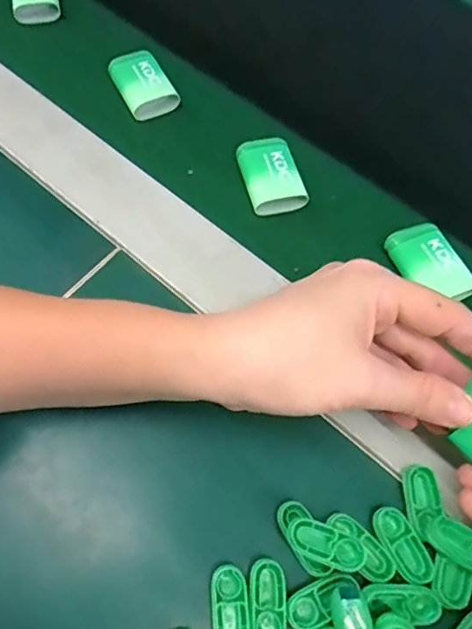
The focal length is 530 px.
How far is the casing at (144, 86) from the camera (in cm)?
37.1
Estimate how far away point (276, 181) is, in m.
0.328
